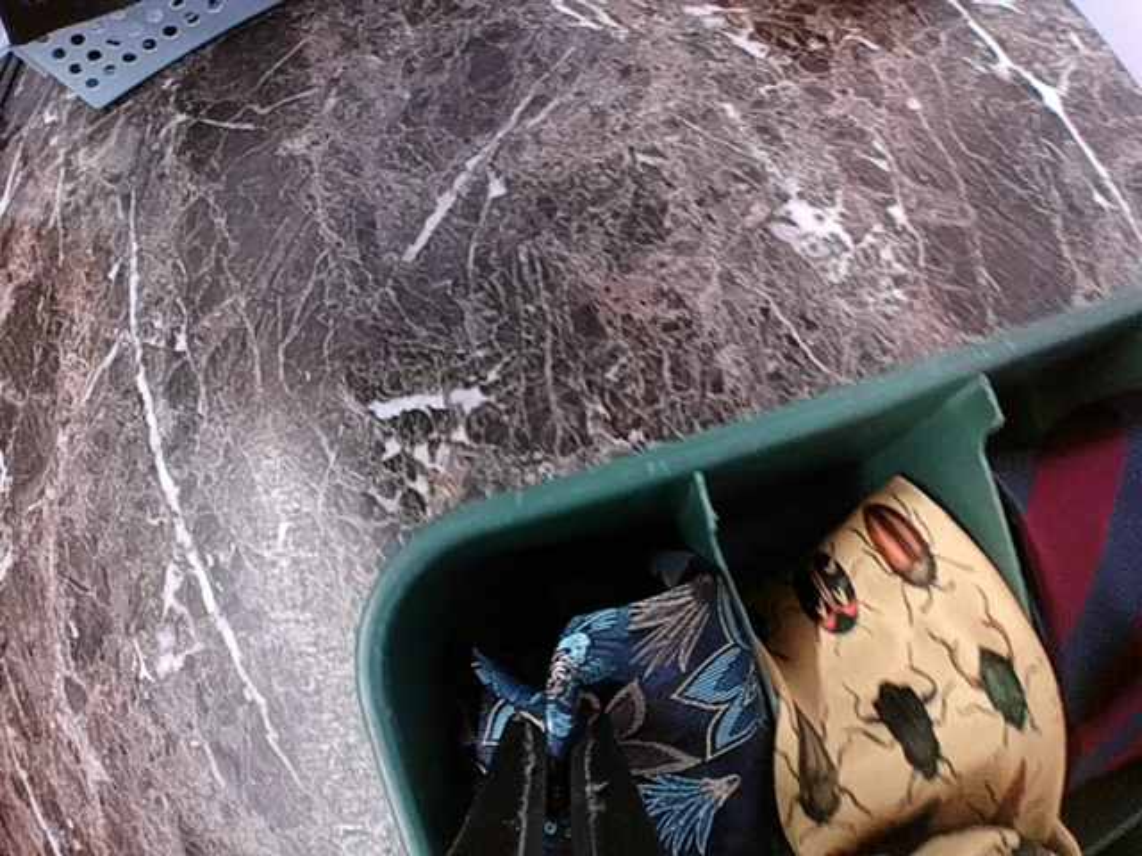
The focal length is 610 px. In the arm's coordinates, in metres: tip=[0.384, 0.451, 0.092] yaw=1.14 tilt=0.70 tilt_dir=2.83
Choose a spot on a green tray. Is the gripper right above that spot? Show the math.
Green tray: pixel (1073, 348)
Where the gripper would land: (556, 739)
Error right in the image ≈ 0.110 m
Error up in the image ≈ 0.066 m
Image right, in the arm's axes = (cos(yaw), sin(yaw)) = (cos(1.14), sin(1.14)) = (0.418, 0.909)
Image up, in the arm's axes = (-sin(yaw), cos(yaw)) = (-0.909, 0.418)
Move = error right * image right + error up * image up = 0.110 * (0.418, 0.909) + 0.066 * (-0.909, 0.418) = (-0.014, 0.128) m
Goal = tip + move = (0.384, 0.451) + (-0.014, 0.128) = (0.370, 0.579) m
Length of the move = sqrt((-0.014)^2 + 0.128^2) = 0.129 m
Lined up (within 0.02 m)? 0.129 >= 0.02, so no
